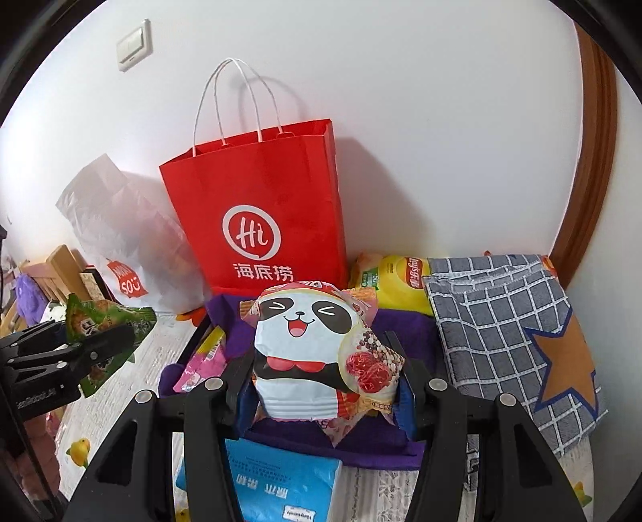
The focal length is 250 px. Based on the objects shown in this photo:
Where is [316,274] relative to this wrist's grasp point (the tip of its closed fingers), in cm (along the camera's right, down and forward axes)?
(-1.4, -3.5, 20.1)

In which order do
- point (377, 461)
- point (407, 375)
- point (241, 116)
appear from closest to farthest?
1. point (407, 375)
2. point (377, 461)
3. point (241, 116)

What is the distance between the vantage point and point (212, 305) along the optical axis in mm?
374

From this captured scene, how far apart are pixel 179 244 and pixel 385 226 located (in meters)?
0.356

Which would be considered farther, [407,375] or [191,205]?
[191,205]

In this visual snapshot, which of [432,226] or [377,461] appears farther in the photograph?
[432,226]

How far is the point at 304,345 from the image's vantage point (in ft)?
0.256

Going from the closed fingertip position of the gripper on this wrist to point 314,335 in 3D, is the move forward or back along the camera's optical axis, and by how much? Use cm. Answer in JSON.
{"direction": "back", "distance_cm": 4.9}

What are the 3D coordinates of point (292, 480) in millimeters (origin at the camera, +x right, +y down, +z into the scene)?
(-29, 180, 158)

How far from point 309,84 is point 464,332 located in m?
0.383

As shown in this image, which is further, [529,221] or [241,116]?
[529,221]

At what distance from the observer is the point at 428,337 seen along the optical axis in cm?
29.6

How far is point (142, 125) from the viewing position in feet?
0.968

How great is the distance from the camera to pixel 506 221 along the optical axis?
352mm

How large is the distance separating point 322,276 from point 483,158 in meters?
0.309

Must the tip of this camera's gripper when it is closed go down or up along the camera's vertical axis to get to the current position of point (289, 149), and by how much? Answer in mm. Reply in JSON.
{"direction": "up", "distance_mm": 159}

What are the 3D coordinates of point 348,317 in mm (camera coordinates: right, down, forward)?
(8, 16, 87)

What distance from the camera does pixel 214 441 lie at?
0.160ft

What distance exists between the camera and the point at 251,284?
369 mm

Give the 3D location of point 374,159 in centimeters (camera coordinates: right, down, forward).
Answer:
(7.0, -16.6, 32.8)

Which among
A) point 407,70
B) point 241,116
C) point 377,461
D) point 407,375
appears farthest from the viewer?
point 241,116

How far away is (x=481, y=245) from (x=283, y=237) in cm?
35.3

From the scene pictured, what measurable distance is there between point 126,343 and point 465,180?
0.451 meters

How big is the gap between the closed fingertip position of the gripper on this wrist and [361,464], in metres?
0.169

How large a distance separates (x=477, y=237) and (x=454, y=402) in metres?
0.409

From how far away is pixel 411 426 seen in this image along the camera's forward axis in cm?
6.3

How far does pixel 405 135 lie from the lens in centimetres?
29.6
